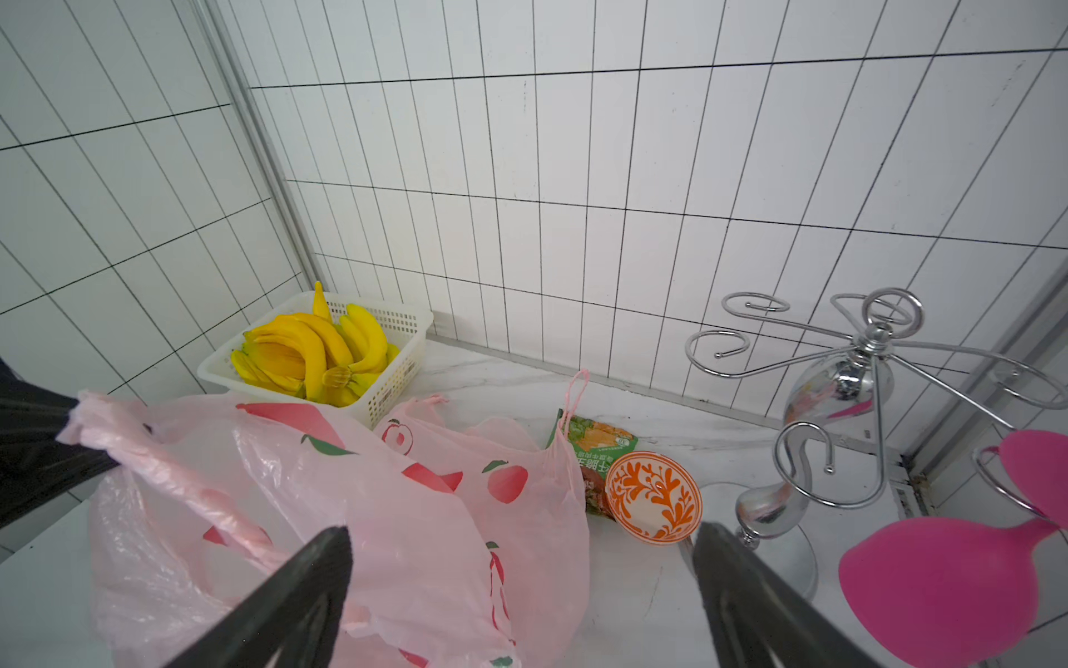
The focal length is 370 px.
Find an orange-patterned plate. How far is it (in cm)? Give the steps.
Pixel: (654, 495)
Opposite edges: (617, 521), (688, 474)
Apparent span = √((688 - 617)² + (521 - 474)²) = 85 px
Actual span ≈ 10.8 cm
Depth = focal length · actual span / apparent span = 370 · 10.8 / 85 = 47.0 cm
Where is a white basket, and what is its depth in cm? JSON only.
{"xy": [406, 321], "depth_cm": 74.8}
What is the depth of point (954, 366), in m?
0.478
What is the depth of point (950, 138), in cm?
37.5
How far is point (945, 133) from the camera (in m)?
0.375
